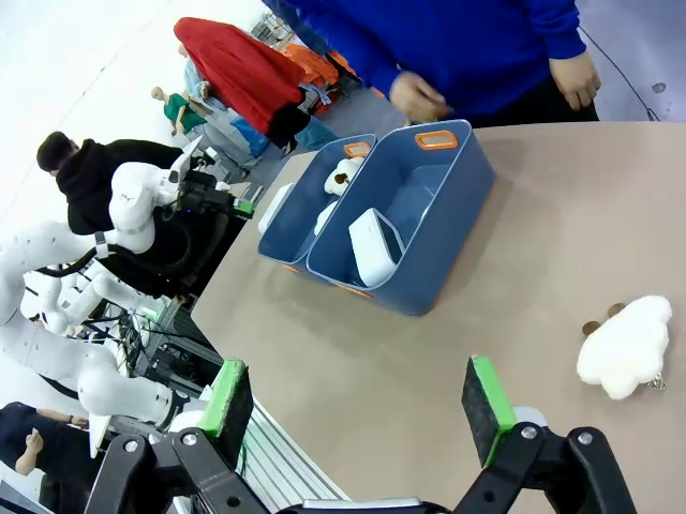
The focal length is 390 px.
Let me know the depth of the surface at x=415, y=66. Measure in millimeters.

667 millimeters

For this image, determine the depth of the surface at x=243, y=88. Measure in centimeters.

236.1 centimeters

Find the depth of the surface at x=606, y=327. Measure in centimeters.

29.7 centimeters

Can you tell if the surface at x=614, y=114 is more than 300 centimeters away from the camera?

Nope

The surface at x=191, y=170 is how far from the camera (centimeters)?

81.6 centimeters

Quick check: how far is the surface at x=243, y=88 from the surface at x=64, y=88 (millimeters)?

2279 millimeters

